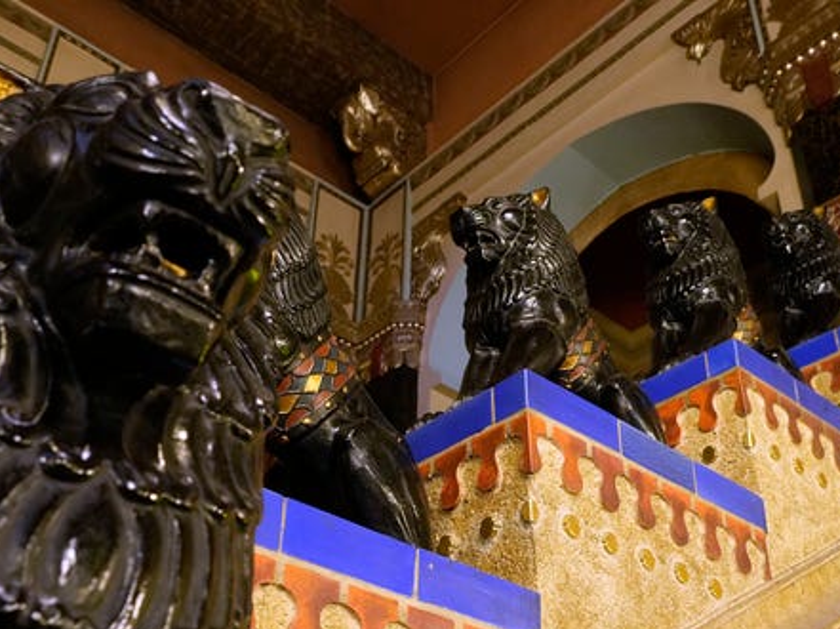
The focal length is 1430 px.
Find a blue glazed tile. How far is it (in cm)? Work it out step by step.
Position in the image: (347, 547)
Opposite edges: (286, 523), (412, 576)
Size in pixels = √((412 - 286)² + (576 - 523)²) = 137 px
Physical size ≈ 19.4 cm
Depth = focal length · physical size / size in pixels = 1430 · 19.4 / 137 = 202.5 cm
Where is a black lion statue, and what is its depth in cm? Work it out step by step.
Position in the image: (326, 408)
Opposite edges: (273, 256), (406, 542)
Size in pixels = √((406 - 273)² + (542 - 256)²) = 315 px
Physical size ≈ 55.2 cm
Depth = focal length · physical size / size in pixels = 1430 · 55.2 / 315 = 250.6 cm
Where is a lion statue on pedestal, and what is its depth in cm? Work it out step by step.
Position in the image: (536, 307)
Opposite edges: (471, 204), (660, 441)
Size in pixels = √((660 - 471)² + (441 - 204)²) = 303 px
Physical size ≈ 67.0 cm
Depth = focal length · physical size / size in pixels = 1430 · 67.0 / 303 = 316.2 cm
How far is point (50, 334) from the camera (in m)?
1.506
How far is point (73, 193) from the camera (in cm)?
151.5
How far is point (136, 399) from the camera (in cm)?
151.8
